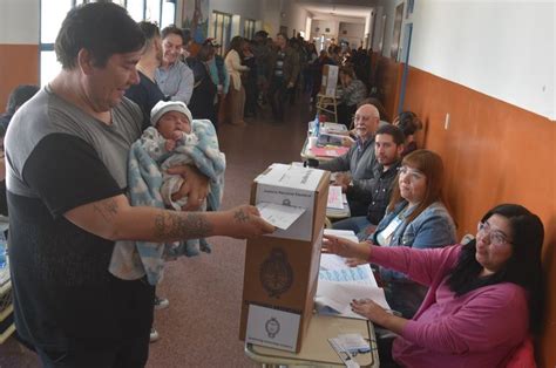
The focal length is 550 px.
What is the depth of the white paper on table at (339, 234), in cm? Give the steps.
Edges: (324, 229), (357, 237)
True span: about 14.9 cm
Span in the image = sqrt((357 - 324)^2 + (237 - 229)^2) = 34 px
Depth = focal length * true span / span in the image = 550 * 14.9 / 34 = 241.0 cm
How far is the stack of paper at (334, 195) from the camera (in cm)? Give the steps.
Edges: (335, 185), (335, 209)
True span: about 13.8 cm
Span in the image = 209 - 185 = 24 px
Depth = focal length * true span / span in the image = 550 * 13.8 / 24 = 316.2 cm
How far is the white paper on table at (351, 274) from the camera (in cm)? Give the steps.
Edges: (319, 270), (374, 276)
True span: about 20.7 cm
Span in the image = sqrt((374 - 319)^2 + (276 - 270)^2) = 55 px
Depth = focal length * true span / span in the image = 550 * 20.7 / 55 = 207.0 cm
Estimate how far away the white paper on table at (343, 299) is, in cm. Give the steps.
Edges: (314, 298), (390, 309)
True span: about 26.9 cm
Span in the image = sqrt((390 - 314)^2 + (309 - 298)^2) = 77 px
Depth = focal length * true span / span in the image = 550 * 26.9 / 77 = 192.1 cm
